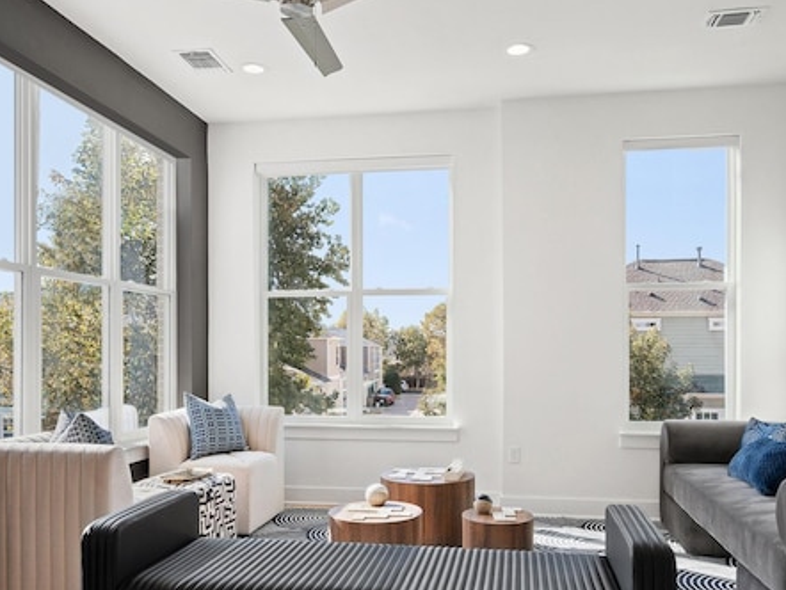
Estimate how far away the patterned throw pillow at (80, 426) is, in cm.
328.7
